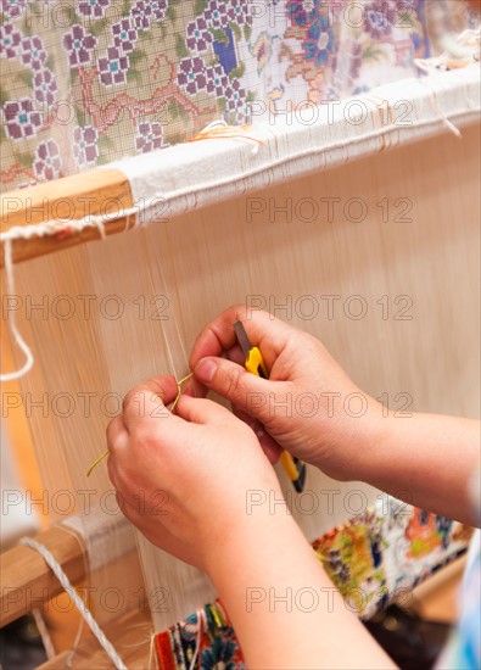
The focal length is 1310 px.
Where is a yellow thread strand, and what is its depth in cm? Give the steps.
Location: (172, 409)
Endpoints: (87, 473), (193, 375)
Size in pixels = sqrt((193 - 87)^2 + (473 - 375)^2) = 144 px
Physical size: about 10.0 cm
Depth = focal length * physical size / size in pixels = 1310 * 10.0 / 144 = 91.0 cm
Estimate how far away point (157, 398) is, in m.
0.87
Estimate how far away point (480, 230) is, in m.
1.10
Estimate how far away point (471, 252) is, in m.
1.10
